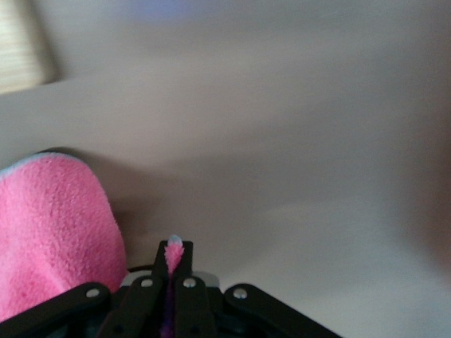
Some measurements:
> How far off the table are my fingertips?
about 42 millimetres
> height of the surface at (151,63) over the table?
about 0 millimetres
